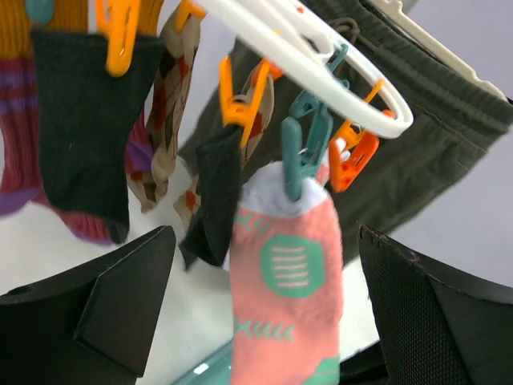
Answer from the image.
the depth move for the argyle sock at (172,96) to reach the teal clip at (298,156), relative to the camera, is closer
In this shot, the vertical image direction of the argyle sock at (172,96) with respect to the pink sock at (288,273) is up.
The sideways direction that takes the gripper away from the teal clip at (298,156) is left.
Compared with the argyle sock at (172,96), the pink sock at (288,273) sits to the right in the photo.
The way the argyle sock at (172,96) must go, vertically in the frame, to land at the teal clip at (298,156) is down.
